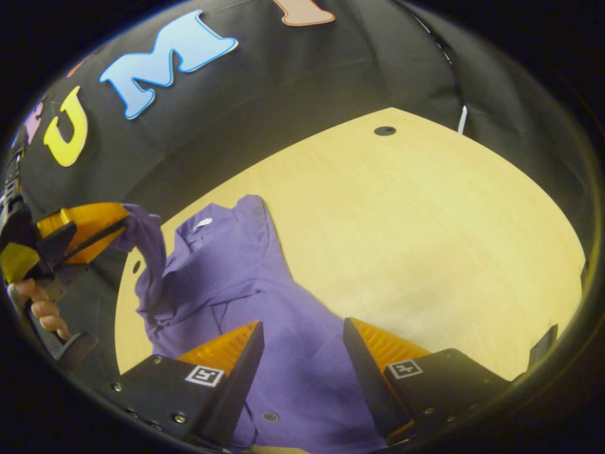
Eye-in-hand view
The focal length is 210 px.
Would you say the purple garment located at (246, 277) lies more than 130 mm from where the camera is? Yes or no?
yes

Distance from the purple garment located at (246, 277) to the light wooden table located at (409, 240) in mm?
231 mm

Judge whether the light wooden table located at (409, 240) lies more than 190 mm away from the camera. Yes or no?
yes

